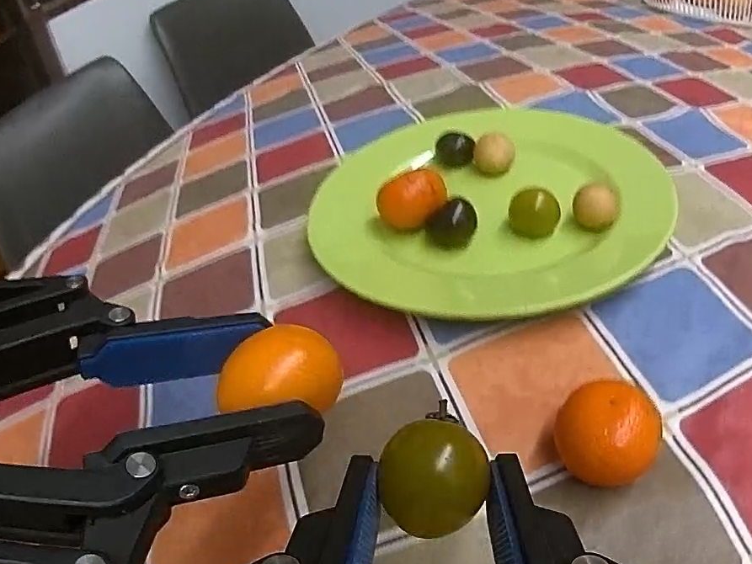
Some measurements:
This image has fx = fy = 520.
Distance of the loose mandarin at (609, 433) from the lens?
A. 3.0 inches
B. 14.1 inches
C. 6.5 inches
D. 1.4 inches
C
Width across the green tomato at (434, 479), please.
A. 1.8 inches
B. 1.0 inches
B
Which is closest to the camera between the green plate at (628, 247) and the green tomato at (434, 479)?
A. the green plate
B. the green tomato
B
